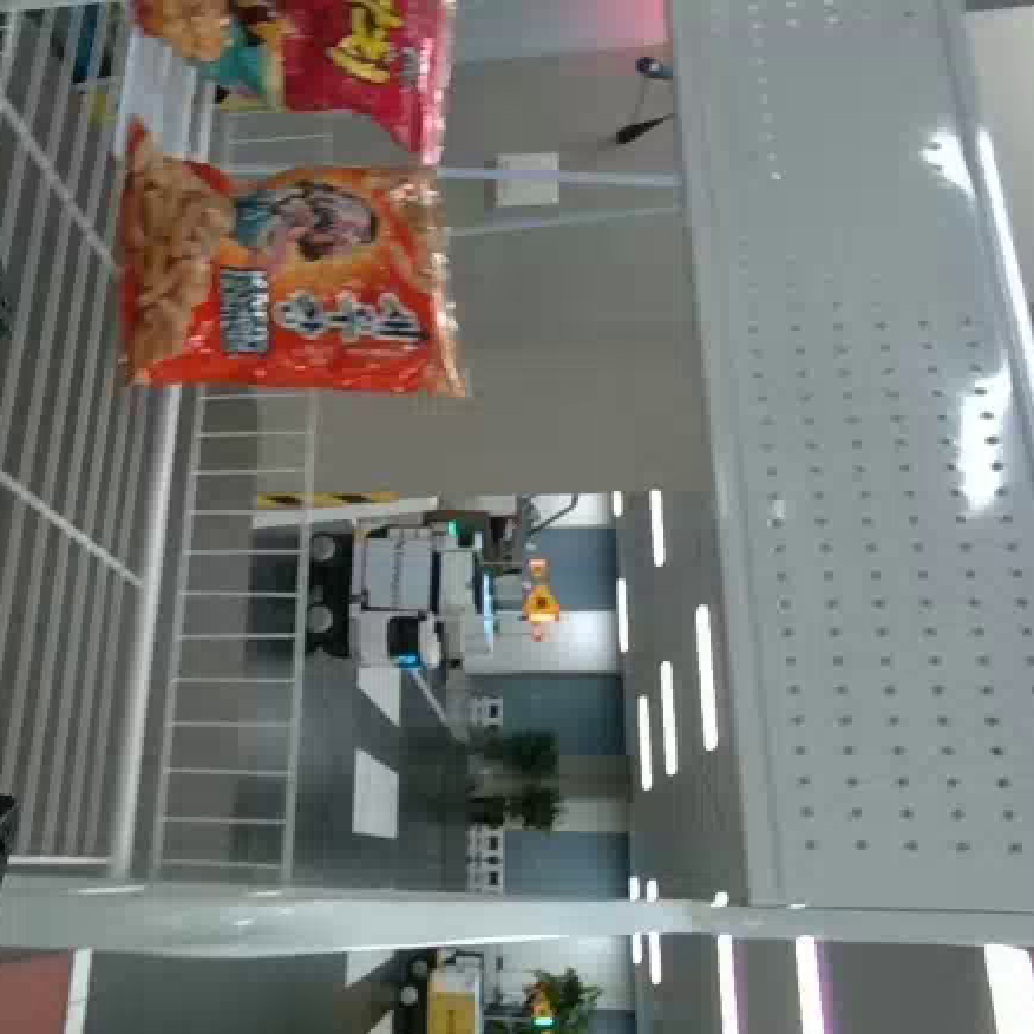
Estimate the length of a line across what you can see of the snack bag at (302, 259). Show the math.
True span ≈ 20.1 cm
Endpoints: (125, 253), (445, 264)
Span in the image = √((445 - 125)² + (264 - 253)²) = 320 px
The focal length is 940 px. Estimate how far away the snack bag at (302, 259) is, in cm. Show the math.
Distance = focal length · true span / span in the image = 940 · 20.1 / 320 = 59.0 cm
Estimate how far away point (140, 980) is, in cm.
279.0
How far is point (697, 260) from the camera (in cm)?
59.1
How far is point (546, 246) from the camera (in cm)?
177.3
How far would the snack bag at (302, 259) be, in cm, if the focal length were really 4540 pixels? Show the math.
Distance = focal length · true span / span in the image = 4540 · 20.1 / 320 = 285.2 cm
